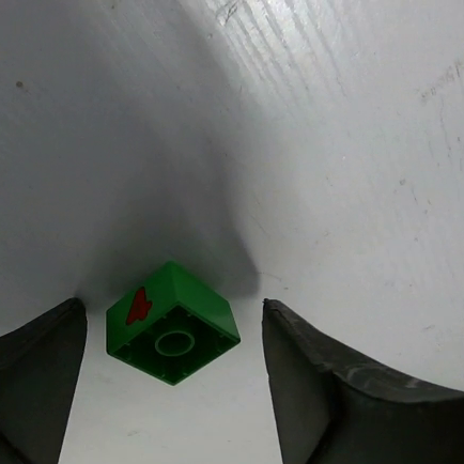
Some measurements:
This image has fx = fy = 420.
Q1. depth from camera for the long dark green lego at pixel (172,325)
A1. 5 in

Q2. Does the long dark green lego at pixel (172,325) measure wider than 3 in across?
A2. No

